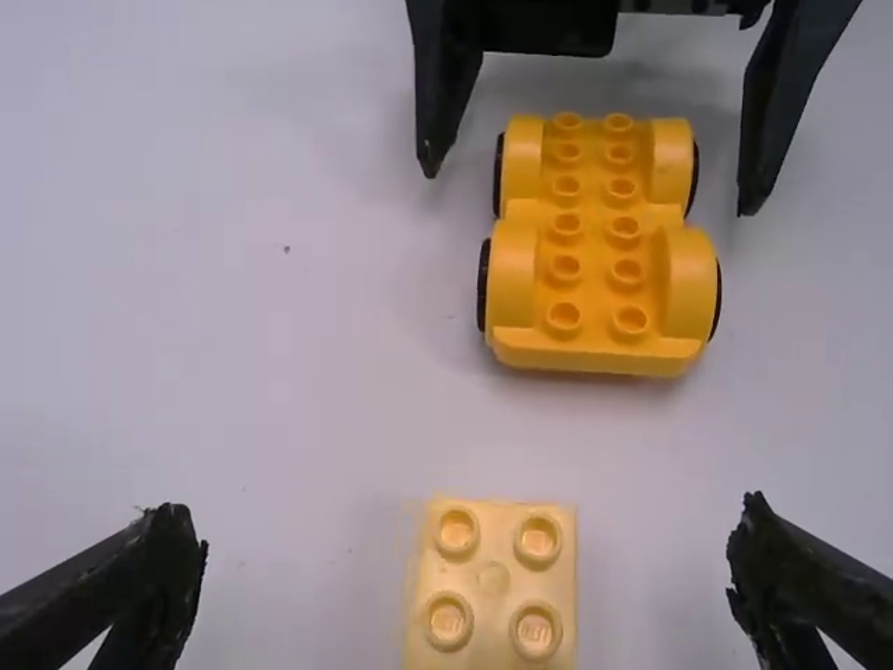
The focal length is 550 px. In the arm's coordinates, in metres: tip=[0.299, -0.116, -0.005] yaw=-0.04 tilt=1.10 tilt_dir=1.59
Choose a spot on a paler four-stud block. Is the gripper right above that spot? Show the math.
Paler four-stud block: pixel (493, 593)
Going straight down, the gripper lands at: (469, 558)
Gap right in the image ≈ 0.004 m
Gap up in the image ≈ -0.006 m
Image right, in the arm's axes = (cos(yaw), sin(yaw)) = (cos(-0.04), sin(-0.04)) = (0.999, -0.040)
Image up, in the arm's axes = (-sin(yaw), cos(yaw)) = (0.040, 0.999)
Move = gap right × image right + gap up × image up = 0.004 × (0.999, -0.040) + (-0.006) × (0.040, 0.999) = (0.004, -0.006) m
New position = tip + move = (0.299, -0.116) + (0.004, -0.006) = (0.303, -0.122) m
Distance to move = √(0.004² + (-0.006)²) = 0.007 m
Lined up (within 0.02 m)? 0.007 < 0.02, so yes
